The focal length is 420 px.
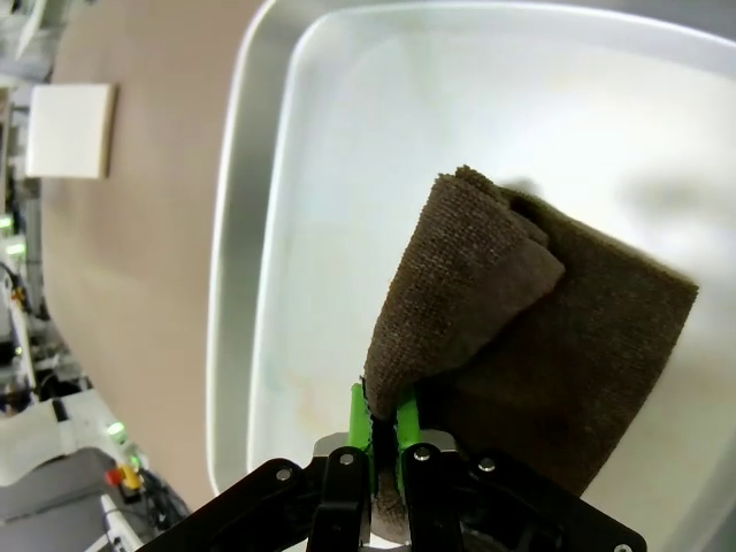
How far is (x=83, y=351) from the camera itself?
0.55 meters

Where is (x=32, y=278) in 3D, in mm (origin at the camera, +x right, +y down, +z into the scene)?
(-1624, -29, 1579)

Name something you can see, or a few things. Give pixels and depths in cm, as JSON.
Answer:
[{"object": "cloth", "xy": [541, 334], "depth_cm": 14.0}]

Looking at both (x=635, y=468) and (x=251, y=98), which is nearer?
(x=635, y=468)

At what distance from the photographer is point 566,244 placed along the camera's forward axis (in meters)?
0.14

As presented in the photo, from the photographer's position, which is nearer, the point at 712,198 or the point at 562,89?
the point at 712,198

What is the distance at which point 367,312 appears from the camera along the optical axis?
0.657 feet

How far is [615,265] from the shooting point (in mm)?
127

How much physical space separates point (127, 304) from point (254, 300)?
0.24m

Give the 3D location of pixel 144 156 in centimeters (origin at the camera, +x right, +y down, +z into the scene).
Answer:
(-20.2, -11.5, 33.2)

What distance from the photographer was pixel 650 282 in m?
0.12

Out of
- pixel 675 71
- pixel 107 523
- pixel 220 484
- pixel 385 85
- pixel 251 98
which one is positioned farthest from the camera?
pixel 107 523

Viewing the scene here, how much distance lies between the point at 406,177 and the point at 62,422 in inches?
31.41

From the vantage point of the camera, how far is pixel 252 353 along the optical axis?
0.828 ft

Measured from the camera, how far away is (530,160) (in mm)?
145

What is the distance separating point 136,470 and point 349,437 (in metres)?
0.88

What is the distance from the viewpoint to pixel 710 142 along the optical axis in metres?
0.10

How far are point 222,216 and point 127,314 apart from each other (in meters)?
0.26
